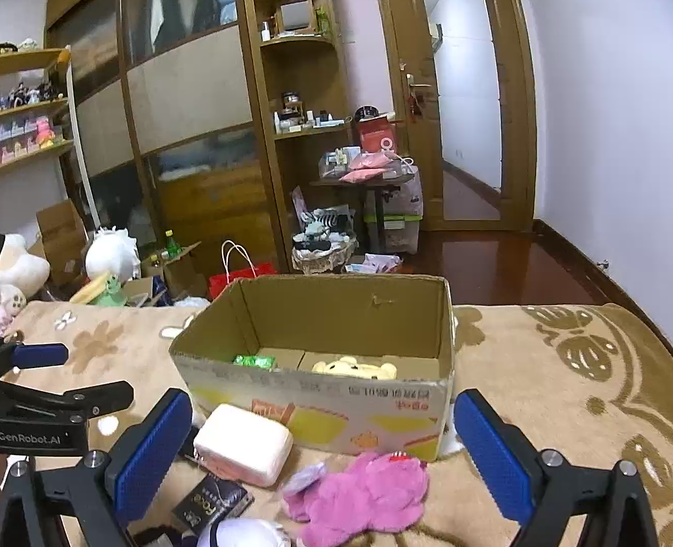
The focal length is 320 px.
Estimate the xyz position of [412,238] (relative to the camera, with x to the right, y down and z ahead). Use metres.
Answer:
(0.394, -0.182, 1.600)

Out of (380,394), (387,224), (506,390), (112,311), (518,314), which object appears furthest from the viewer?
(387,224)

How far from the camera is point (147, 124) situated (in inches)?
47.94

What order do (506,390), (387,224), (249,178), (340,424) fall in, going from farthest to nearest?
(387,224)
(249,178)
(506,390)
(340,424)

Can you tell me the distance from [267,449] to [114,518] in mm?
210

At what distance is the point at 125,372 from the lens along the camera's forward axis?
0.387 metres

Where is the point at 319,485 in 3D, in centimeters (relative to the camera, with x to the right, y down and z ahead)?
(-1.1, 15.3, 19.2)

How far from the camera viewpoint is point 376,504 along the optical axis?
183 millimetres

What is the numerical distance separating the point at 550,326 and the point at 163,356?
1.882ft

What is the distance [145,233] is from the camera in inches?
63.23

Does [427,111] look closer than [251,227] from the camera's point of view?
No

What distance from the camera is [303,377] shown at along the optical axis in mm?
215

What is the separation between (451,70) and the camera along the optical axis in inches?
60.10

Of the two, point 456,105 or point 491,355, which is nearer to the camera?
point 491,355

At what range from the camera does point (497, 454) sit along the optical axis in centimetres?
6.9

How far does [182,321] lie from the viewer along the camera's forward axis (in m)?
0.508

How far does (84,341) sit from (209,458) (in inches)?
18.33

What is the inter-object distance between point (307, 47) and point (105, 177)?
4.317 feet

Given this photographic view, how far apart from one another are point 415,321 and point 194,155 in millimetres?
1465

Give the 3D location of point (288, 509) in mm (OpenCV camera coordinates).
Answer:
(-36, 184, 195)

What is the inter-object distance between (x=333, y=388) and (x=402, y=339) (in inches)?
6.22

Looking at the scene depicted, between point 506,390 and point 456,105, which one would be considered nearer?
point 506,390

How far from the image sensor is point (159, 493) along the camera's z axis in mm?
216
